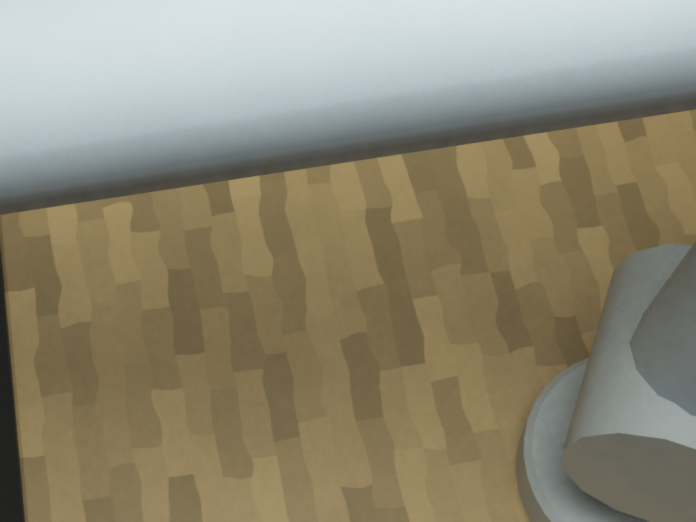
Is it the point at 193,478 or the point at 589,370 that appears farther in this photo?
the point at 193,478

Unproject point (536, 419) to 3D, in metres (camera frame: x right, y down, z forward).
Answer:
(0.103, 0.087, 0.810)

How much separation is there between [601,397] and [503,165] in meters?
0.268

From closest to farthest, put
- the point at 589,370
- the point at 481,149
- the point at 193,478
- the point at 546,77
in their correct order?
the point at 546,77 → the point at 589,370 → the point at 193,478 → the point at 481,149

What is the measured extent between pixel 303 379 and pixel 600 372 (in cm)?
20.7

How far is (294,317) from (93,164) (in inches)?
17.14

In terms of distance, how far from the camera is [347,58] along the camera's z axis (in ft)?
1.367

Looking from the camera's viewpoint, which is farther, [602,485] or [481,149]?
[481,149]

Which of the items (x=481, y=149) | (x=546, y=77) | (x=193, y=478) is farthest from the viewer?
(x=481, y=149)

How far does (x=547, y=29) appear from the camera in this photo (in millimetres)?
408

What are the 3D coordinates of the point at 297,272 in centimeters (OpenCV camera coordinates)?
(-3.0, 0.7, 88.4)

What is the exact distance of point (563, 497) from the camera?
2.589 ft

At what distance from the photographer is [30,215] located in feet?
2.922

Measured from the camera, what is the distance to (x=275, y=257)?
88.8 cm

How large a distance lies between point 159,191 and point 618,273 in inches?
11.85

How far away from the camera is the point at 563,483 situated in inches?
31.21

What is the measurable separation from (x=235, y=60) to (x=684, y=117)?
594mm

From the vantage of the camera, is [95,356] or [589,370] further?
[95,356]

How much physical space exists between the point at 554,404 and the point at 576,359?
0.198 feet

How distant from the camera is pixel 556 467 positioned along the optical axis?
2.615 feet

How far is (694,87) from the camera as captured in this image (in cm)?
41.9

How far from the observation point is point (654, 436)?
0.664m

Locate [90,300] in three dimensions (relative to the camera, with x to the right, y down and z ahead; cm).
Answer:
(-15.0, 2.3, 86.6)
